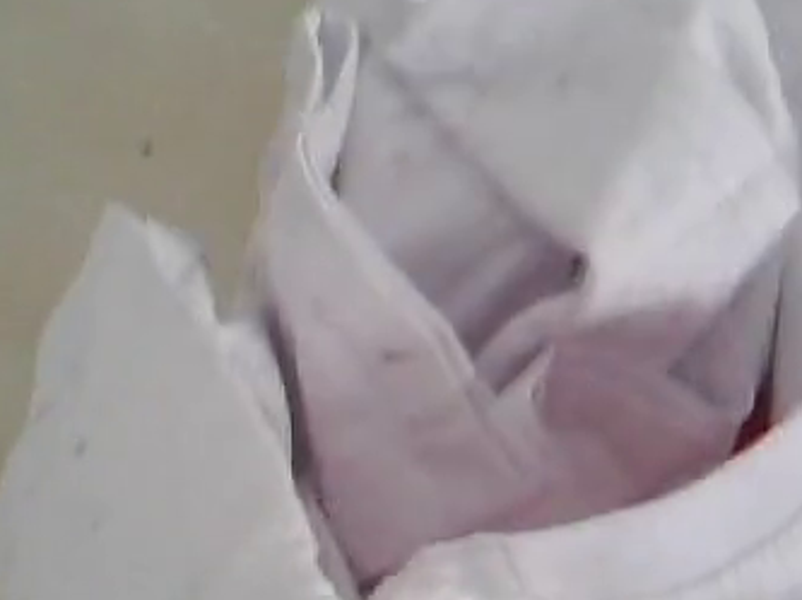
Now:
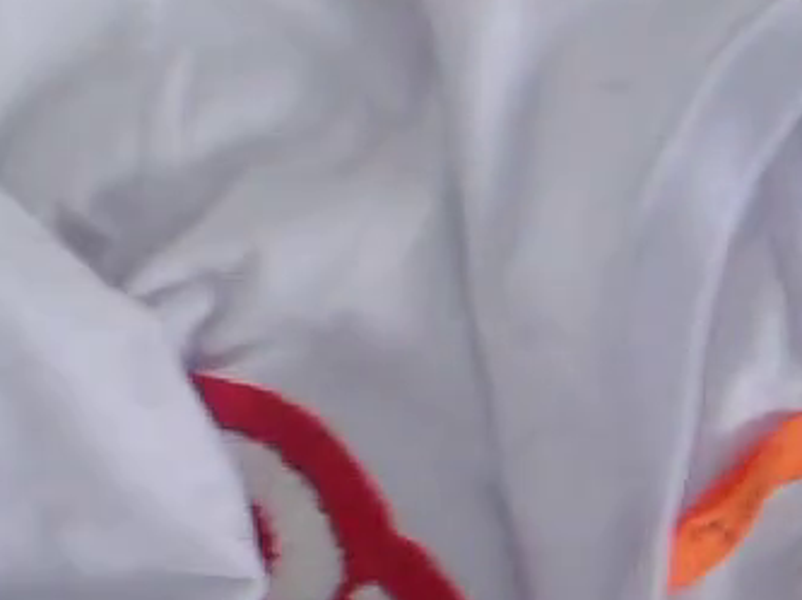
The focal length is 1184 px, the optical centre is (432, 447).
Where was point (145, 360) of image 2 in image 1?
out of view
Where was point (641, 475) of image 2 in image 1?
out of view
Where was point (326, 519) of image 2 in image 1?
out of view
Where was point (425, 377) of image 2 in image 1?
out of view
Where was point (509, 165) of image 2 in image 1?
out of view
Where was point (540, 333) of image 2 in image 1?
out of view
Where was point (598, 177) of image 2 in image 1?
out of view
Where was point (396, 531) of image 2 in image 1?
out of view
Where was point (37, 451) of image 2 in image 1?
out of view
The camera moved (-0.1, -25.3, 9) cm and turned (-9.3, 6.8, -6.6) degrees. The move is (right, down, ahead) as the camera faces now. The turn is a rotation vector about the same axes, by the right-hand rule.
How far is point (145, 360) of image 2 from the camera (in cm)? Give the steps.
In image 1: out of view, so can't triangulate
Depth: about 25.8 cm
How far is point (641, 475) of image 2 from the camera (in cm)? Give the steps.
In image 1: out of view, so can't triangulate
Depth: about 25.0 cm
